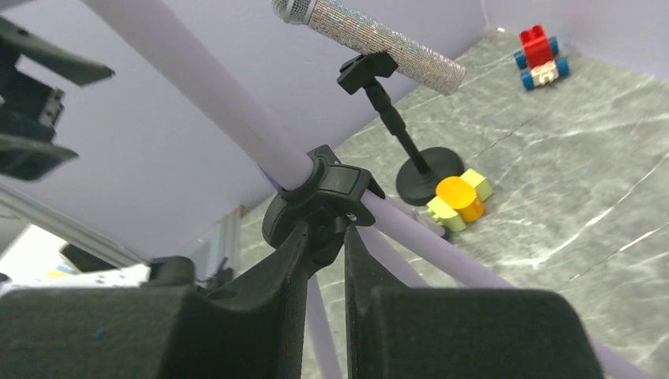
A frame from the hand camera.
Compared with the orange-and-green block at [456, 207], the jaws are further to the left in the image.
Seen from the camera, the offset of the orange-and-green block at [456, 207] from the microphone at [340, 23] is 14.8cm right, 19.9cm down and 7.3cm forward.
